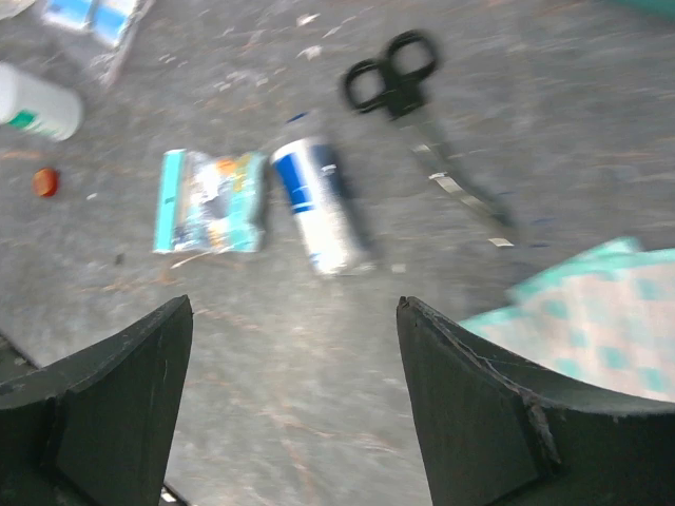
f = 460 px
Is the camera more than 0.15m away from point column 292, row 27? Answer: Yes
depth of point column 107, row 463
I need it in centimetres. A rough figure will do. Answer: 8cm
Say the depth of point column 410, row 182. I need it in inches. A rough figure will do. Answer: 11in
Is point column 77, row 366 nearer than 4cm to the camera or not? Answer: No
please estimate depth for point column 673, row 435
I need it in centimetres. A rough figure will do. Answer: 5cm
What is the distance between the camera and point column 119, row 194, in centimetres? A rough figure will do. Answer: 36cm
